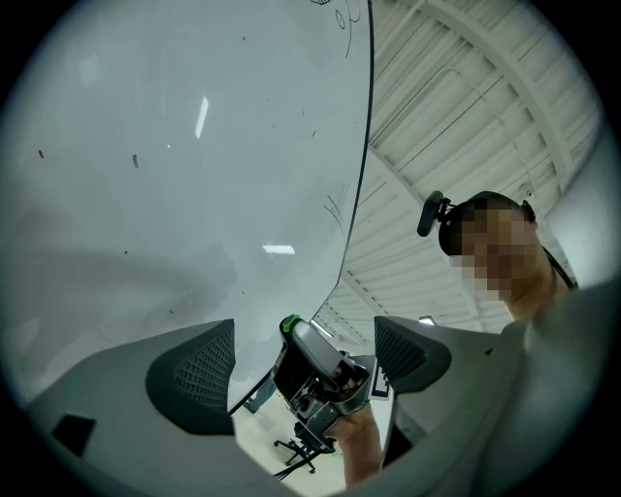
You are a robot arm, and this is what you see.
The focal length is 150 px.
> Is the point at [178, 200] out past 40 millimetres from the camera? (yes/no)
Yes
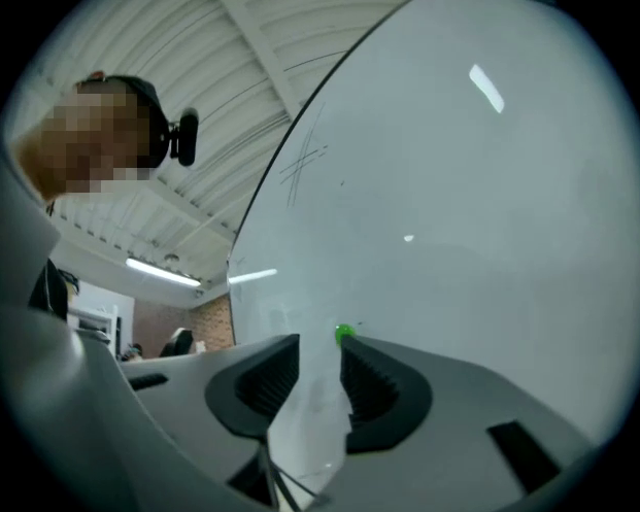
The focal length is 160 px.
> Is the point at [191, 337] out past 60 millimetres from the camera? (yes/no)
Yes
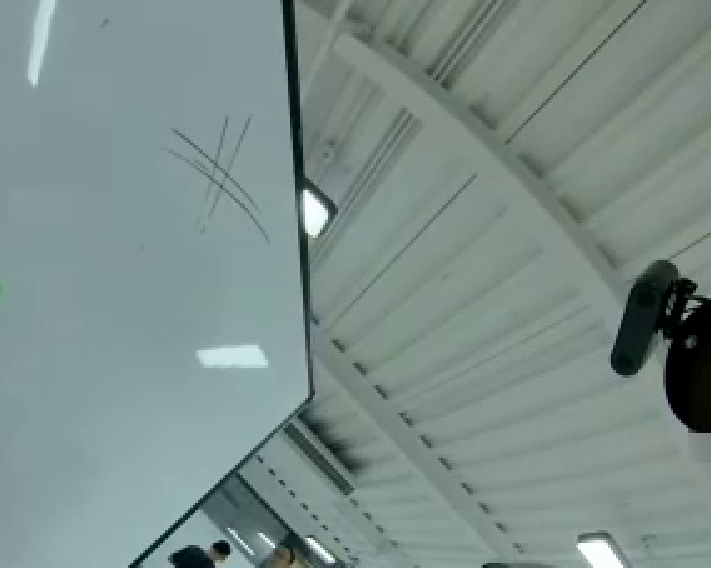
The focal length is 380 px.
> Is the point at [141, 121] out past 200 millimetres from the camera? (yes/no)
Yes
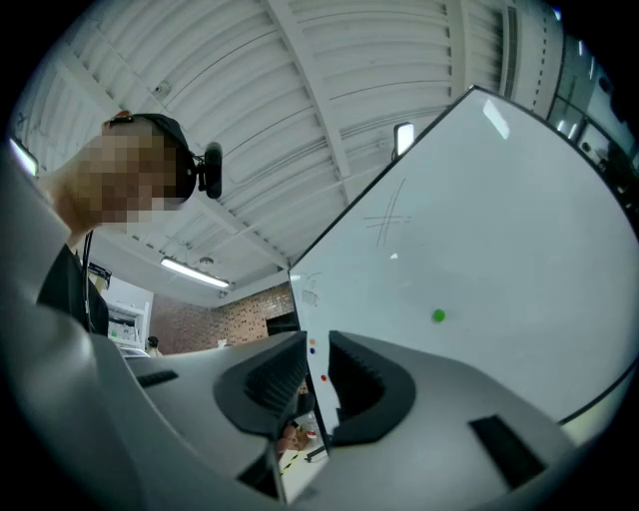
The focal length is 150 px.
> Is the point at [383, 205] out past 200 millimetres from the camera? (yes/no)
Yes
